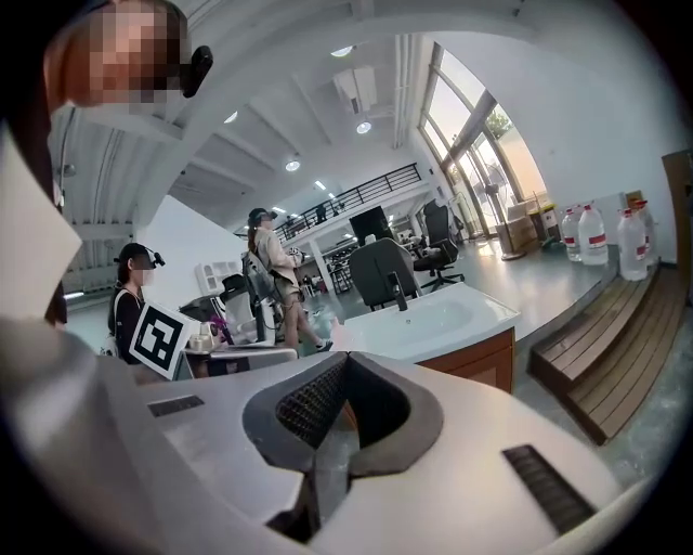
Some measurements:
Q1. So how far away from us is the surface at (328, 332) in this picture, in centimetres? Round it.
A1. 213 centimetres

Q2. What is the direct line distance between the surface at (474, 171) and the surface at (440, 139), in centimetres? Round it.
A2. 155 centimetres

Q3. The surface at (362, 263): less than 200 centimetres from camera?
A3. yep

